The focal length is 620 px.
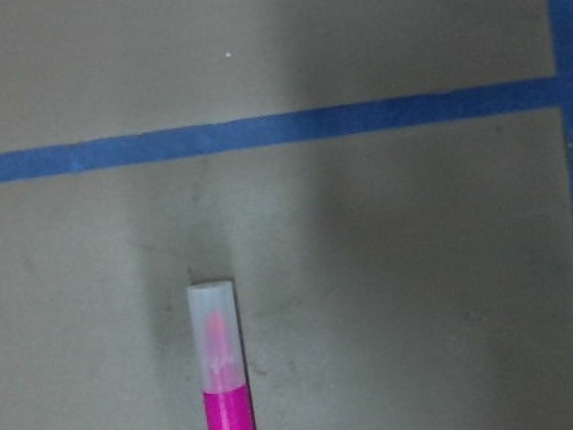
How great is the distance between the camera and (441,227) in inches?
8.27

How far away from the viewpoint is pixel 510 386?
0.21 meters

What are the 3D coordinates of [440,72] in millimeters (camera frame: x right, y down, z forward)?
(51, -47, 208)

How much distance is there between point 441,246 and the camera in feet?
0.69

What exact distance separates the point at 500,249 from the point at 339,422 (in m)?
0.08

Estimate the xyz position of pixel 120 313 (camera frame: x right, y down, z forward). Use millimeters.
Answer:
(-58, 34, 217)

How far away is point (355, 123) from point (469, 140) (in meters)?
0.04

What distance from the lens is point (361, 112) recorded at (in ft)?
0.69

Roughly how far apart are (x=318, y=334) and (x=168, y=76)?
10.1 centimetres

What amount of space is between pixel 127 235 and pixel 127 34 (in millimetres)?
67

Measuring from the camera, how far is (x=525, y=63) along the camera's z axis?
0.677 feet

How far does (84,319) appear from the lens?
0.22m

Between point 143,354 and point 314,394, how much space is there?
6.2 cm

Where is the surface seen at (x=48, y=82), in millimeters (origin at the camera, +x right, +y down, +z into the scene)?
(-80, -44, 213)

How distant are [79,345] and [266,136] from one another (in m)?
0.10

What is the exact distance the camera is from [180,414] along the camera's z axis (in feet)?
0.71

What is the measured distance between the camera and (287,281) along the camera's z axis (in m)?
0.21

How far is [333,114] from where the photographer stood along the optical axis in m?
0.21
